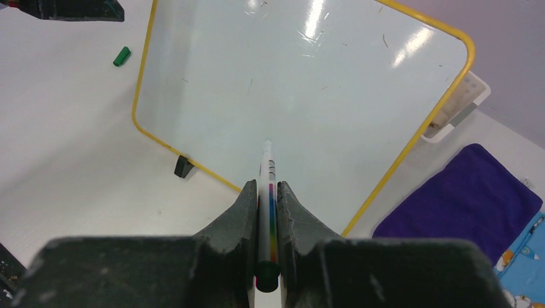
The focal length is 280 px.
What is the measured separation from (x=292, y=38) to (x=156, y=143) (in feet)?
0.857

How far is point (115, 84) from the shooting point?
1.529 feet

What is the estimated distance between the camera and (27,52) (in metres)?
0.469

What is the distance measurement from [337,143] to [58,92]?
44.6cm

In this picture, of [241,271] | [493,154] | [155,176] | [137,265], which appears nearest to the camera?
[137,265]

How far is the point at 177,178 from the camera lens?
0.406 m

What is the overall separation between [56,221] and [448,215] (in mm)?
558

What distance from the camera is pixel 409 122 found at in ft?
0.932

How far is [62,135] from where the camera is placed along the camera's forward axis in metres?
0.410

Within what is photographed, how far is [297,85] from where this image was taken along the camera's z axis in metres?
0.310

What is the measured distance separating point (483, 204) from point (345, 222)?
275mm

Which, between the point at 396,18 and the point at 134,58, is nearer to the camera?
the point at 396,18

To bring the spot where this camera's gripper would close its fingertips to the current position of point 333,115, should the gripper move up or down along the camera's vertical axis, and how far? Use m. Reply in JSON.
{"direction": "up", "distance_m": 0.061}

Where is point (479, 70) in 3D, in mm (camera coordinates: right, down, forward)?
(412, -168, 545)

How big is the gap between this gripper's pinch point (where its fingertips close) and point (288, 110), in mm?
189

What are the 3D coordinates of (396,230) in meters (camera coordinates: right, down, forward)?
(0.184, 0.110, 0.406)

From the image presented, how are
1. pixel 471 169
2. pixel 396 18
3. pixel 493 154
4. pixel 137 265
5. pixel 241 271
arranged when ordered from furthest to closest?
pixel 493 154 > pixel 471 169 > pixel 396 18 > pixel 241 271 > pixel 137 265

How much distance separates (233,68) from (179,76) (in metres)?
0.079

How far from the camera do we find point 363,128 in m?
0.302

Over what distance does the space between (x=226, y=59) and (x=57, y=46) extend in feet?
1.205

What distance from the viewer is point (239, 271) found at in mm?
61

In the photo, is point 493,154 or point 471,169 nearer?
point 471,169

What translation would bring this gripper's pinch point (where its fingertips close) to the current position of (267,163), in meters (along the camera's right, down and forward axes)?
(-0.001, -0.012, 0.025)

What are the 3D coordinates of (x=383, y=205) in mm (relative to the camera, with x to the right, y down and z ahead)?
(177, 79, 437)

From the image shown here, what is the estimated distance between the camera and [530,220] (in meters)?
0.455

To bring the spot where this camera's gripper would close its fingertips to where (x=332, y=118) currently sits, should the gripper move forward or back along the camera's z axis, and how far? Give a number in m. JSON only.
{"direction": "forward", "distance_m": 0.160}

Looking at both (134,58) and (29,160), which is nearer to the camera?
(29,160)
